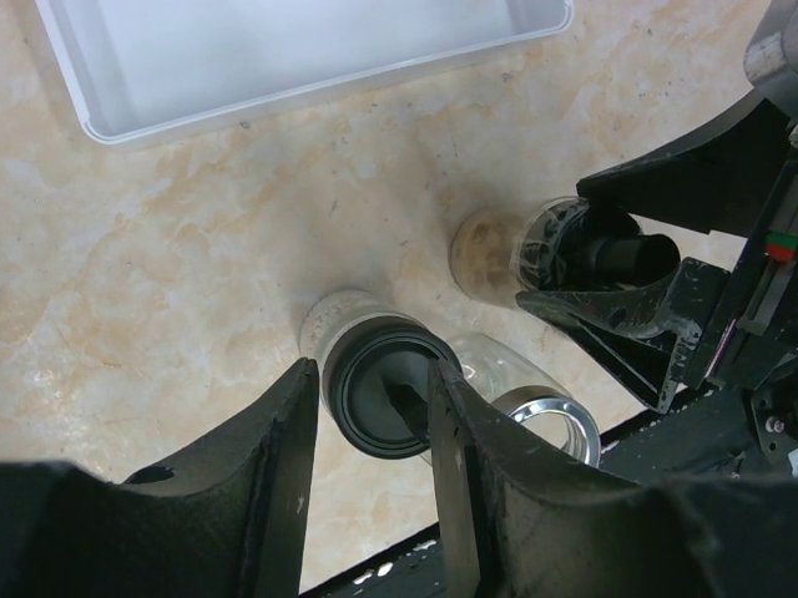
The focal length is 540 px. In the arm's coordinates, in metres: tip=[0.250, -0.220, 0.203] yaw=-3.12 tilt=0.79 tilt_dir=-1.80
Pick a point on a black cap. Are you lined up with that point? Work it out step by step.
Black cap: pixel (383, 354)
Spot straight below the gripper: (295, 296)
Offset right in the picture ≈ 0.026 m
Offset up in the picture ≈ -0.015 m
Picture right, in the arm's axes = (cos(yaw), sin(yaw)) = (cos(-3.12), sin(-3.12)) = (-1.000, -0.022)
Picture up, in the arm's axes = (-sin(yaw), cos(yaw)) = (0.022, -1.000)
Move = offset right × picture right + offset up × picture up = 0.026 × (-1.000, -0.022) + (-0.015) × (0.022, -1.000) = (-0.026, 0.014) m
Goal = tip + move = (0.250, -0.220) + (-0.026, 0.014) = (0.224, -0.206) m
Length of the move = √((-0.026)² + 0.014²) = 0.030 m
Lined up (within 0.02 m)? 0.030 ≥ 0.02, so no
